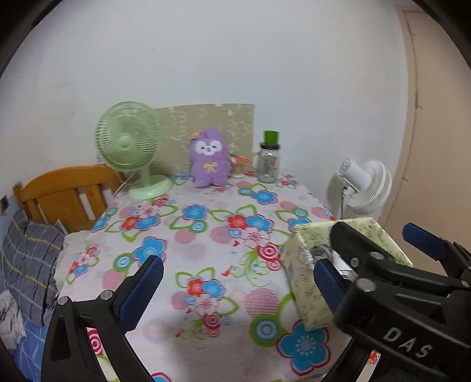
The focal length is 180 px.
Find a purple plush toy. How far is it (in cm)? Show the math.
Position in the image: (208, 150)
Edge pixels: (190, 159), (227, 156)
Size in the image = √((227 − 190)² + (159 − 156)²) = 37 px
Actual size ≈ 13.1 cm
Distance = focal length × actual size / size in the image = 180 × 13.1 / 37 = 63.7 cm
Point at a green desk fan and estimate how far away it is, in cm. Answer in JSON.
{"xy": [126, 133], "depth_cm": 39.4}
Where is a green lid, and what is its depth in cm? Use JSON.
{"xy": [270, 135], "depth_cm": 57.8}
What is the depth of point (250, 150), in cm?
73.0
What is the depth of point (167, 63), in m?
0.478
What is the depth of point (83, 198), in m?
0.653
